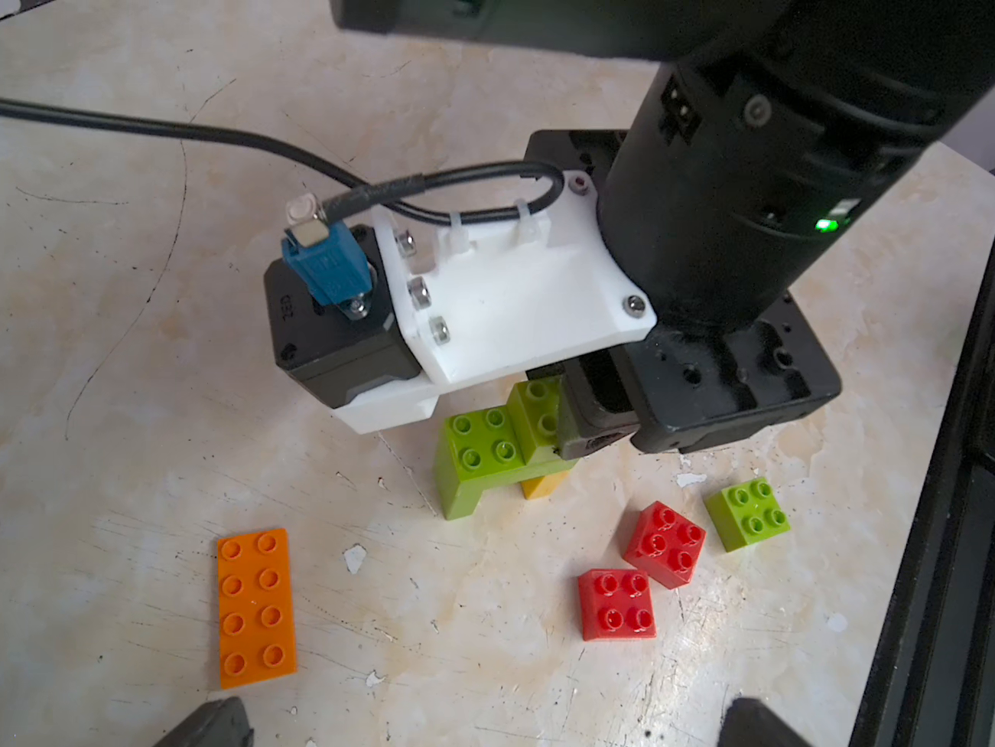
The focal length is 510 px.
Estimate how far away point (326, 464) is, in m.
0.28
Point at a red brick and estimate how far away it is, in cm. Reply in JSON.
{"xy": [664, 544], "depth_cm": 27.1}
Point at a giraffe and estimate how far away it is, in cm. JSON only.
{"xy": [481, 461], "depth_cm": 23.4}
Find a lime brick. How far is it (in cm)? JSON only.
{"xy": [749, 515], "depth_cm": 29.2}
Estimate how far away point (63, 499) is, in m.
0.25
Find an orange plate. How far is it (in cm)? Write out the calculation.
Pixel: (257, 605)
Edge pixels: (218, 611), (293, 606)
Span in pixels = √((293 - 218)² + (611 - 606)²) = 75 px
Real span ≈ 3.3 cm
Depth = focal length · real span / span in pixels = 510 · 3.3 / 75 = 22.4 cm
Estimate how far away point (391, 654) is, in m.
0.25
